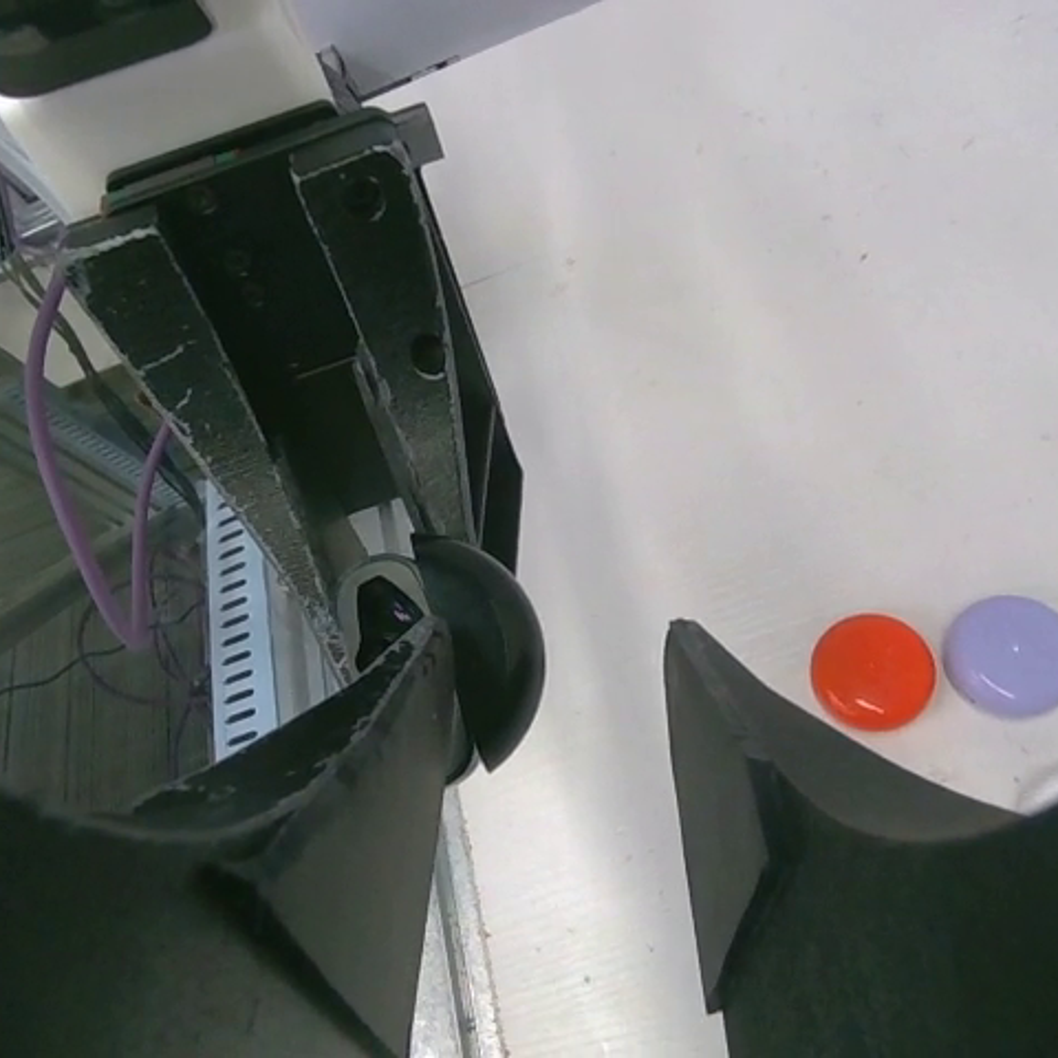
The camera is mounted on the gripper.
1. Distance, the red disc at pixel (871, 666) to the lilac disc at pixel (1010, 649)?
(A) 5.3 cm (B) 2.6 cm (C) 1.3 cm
A
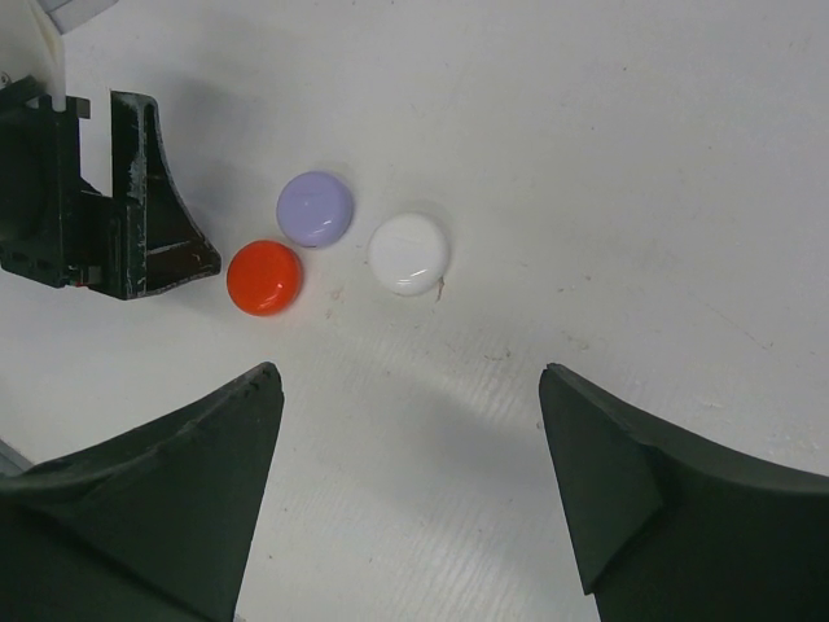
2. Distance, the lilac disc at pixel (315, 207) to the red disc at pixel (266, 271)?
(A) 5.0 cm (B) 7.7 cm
A
